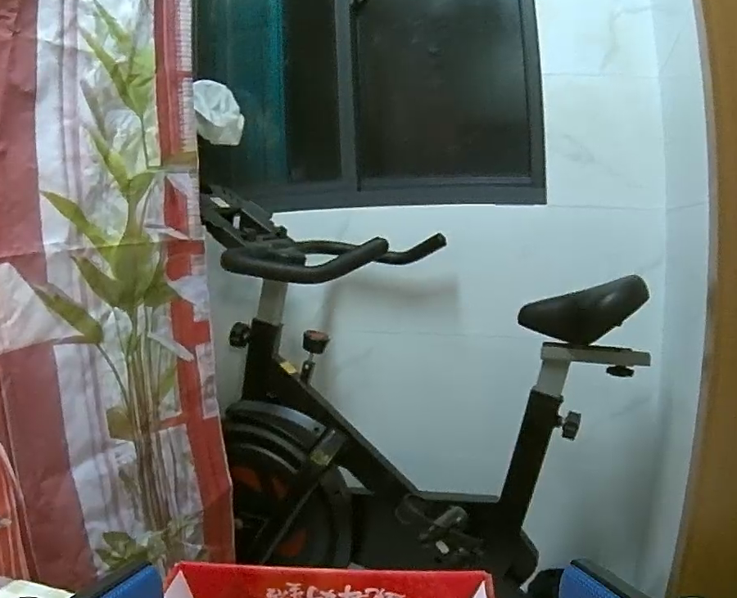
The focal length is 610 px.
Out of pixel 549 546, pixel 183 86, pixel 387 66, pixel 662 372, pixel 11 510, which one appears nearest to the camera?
pixel 11 510

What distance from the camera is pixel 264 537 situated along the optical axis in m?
1.296

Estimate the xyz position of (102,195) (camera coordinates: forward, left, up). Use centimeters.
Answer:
(91.4, 42.2, 18.2)

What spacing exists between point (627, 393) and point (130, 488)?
1.068 metres

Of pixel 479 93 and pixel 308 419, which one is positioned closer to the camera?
pixel 308 419

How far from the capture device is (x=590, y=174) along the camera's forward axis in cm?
129.4

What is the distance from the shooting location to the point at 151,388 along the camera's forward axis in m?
1.020

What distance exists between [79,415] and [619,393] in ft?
3.668

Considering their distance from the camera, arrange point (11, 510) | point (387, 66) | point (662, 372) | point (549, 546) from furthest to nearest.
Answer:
1. point (387, 66)
2. point (549, 546)
3. point (662, 372)
4. point (11, 510)

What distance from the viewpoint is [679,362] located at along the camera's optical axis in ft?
3.610

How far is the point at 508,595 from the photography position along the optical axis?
3.827ft

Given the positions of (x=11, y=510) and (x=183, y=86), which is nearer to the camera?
(x=11, y=510)

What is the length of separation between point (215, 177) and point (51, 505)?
1.110 meters

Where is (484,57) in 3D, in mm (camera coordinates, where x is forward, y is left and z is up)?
(1478, -292, 634)

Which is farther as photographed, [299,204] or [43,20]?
[299,204]

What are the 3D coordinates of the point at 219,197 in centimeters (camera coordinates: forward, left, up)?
(131.0, 32.2, 23.0)

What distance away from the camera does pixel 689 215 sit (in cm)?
104.4

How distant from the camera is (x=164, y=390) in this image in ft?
3.454

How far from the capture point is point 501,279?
138.4 centimetres

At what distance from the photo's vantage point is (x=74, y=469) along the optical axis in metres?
0.843

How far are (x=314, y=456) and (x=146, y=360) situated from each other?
0.418 metres

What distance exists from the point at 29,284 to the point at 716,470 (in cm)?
97.2

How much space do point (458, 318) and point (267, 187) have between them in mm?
689
